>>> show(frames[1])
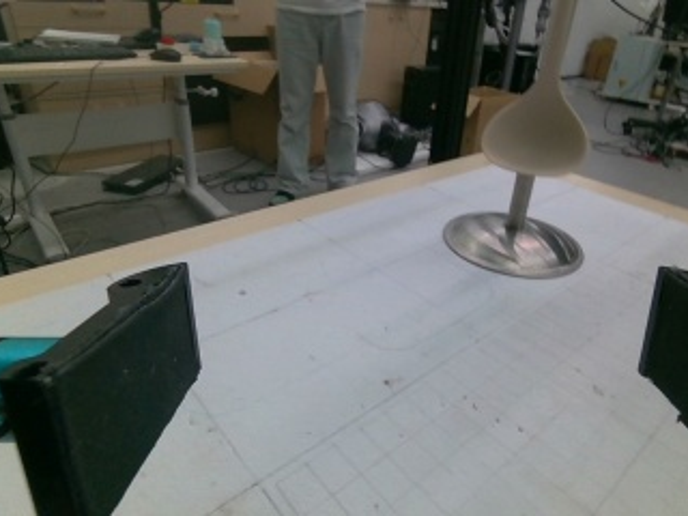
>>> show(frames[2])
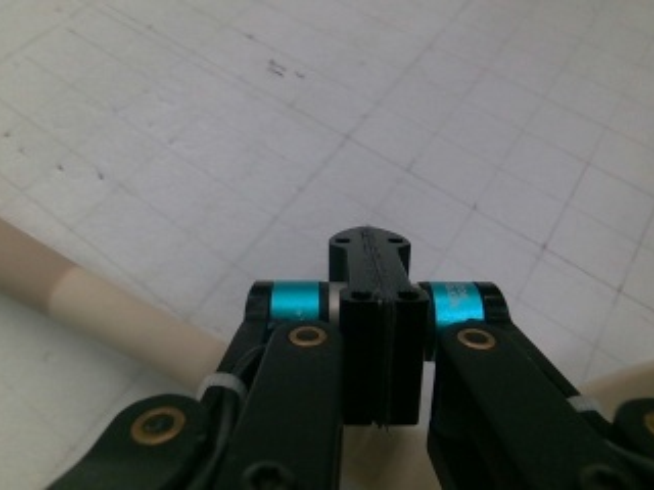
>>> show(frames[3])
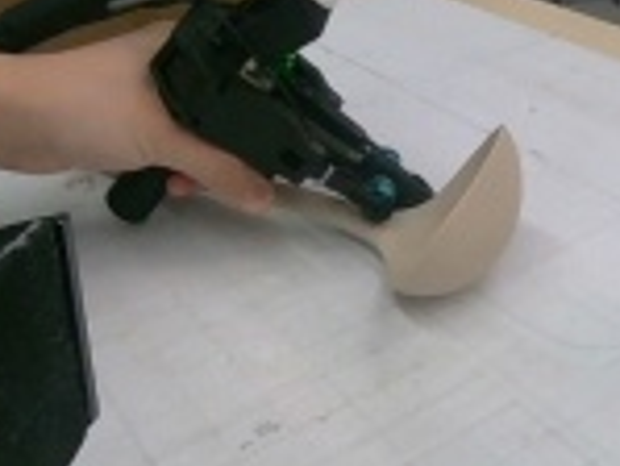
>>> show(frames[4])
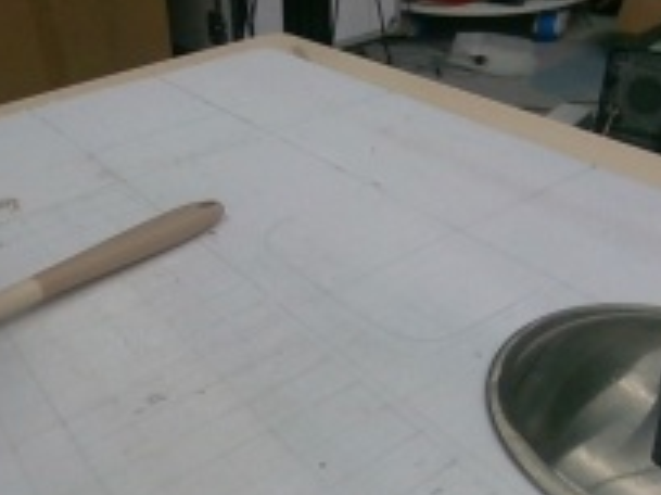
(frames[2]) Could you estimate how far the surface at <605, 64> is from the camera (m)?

Estimated at 0.17 metres.

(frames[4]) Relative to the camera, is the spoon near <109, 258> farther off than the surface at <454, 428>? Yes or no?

Yes

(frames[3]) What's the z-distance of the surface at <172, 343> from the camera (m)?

The depth is 0.39 metres.

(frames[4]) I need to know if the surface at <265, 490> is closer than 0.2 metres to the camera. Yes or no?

No

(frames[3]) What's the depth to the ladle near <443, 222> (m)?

It's roughly 0.37 metres from the lens.

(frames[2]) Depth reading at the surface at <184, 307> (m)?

Roughly 0.12 metres.

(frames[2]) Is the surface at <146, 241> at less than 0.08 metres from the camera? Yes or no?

No

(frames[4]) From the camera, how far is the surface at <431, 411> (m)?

Around 0.30 metres.

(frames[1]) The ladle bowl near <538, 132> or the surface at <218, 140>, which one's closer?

Looks like the ladle bowl near <538, 132>.

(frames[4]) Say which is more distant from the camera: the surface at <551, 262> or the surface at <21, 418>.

the surface at <551, 262>

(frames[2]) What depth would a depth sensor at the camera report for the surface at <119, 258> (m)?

I'd say 0.13 metres.

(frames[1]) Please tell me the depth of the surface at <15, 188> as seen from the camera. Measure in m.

About 1.98 metres.

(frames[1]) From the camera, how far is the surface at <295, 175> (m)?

Estimated at 1.96 metres.

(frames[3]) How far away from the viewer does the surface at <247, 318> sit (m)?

About 0.39 metres.

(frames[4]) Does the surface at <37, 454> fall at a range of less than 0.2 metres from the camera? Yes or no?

No

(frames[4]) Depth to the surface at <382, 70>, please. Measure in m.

0.70 metres or so.

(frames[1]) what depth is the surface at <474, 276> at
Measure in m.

It's 0.44 metres away.

